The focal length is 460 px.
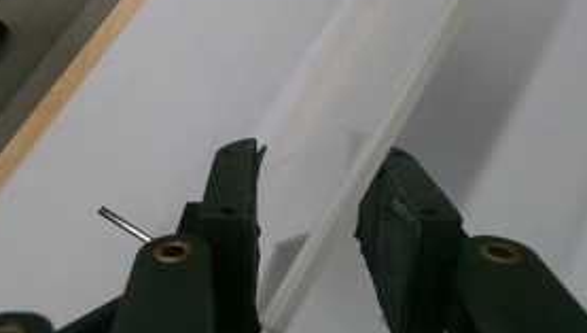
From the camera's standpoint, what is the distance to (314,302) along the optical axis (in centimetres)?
27.0

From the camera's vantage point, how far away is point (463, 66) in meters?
0.30

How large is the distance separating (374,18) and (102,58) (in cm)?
25.6

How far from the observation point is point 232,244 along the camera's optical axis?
0.08 metres

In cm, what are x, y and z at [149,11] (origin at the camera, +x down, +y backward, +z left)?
(-15.1, -43.4, 14.1)

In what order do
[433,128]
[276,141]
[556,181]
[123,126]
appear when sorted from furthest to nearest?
[123,126]
[276,141]
[433,128]
[556,181]

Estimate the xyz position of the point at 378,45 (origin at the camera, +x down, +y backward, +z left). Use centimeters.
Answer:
(-8.7, -33.2, -6.0)

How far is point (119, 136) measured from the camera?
37.5 cm

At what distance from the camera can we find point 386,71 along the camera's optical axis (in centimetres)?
32.1

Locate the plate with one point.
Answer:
(407, 100)

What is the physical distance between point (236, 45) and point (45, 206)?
20.7 centimetres

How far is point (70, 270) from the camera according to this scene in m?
0.33

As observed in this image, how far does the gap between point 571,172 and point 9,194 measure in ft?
1.38

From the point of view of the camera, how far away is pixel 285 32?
0.37 meters

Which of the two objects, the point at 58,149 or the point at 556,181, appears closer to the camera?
the point at 556,181

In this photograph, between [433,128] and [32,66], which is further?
[32,66]

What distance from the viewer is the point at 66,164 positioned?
14.99 inches

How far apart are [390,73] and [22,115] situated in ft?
4.60
